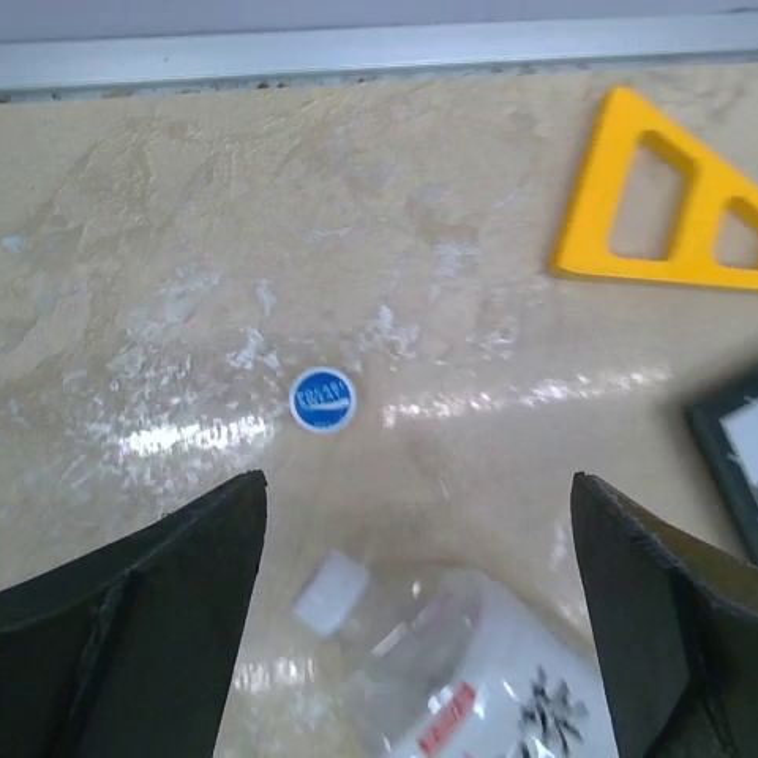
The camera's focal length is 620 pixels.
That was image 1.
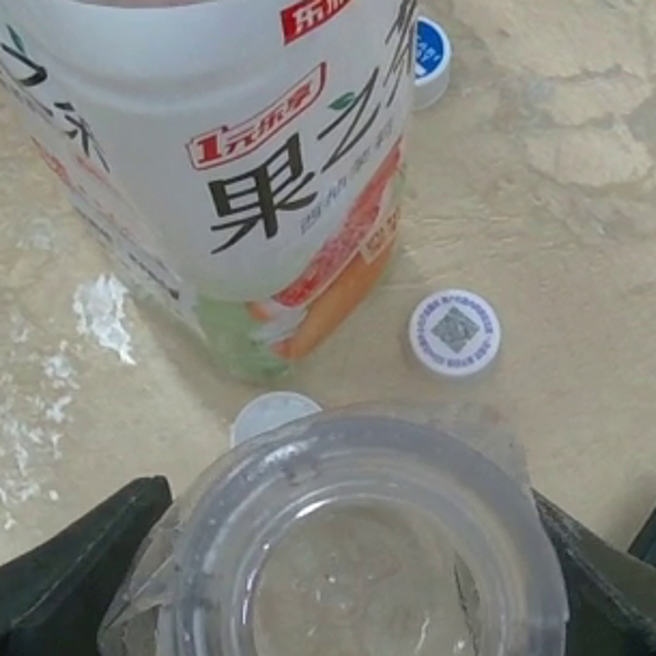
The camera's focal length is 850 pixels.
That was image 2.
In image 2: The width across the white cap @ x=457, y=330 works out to 2.9 centimetres.
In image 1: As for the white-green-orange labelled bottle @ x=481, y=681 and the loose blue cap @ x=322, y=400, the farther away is the loose blue cap.
